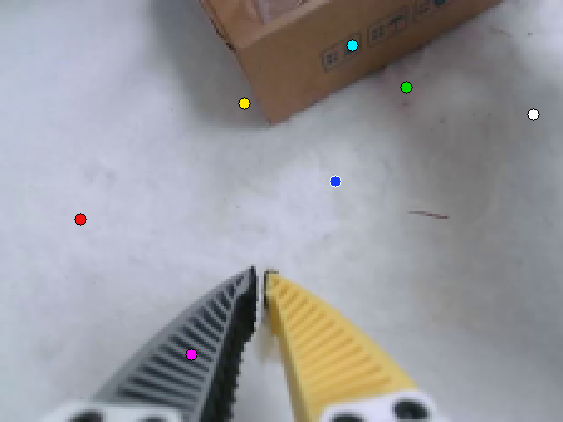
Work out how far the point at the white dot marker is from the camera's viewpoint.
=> 15.9 cm
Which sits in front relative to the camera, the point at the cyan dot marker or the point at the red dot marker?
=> The point at the cyan dot marker
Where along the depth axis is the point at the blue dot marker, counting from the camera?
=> 17.2 cm
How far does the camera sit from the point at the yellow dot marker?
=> 20.1 cm
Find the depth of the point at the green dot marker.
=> 17.9 cm
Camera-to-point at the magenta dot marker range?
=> 9.3 cm
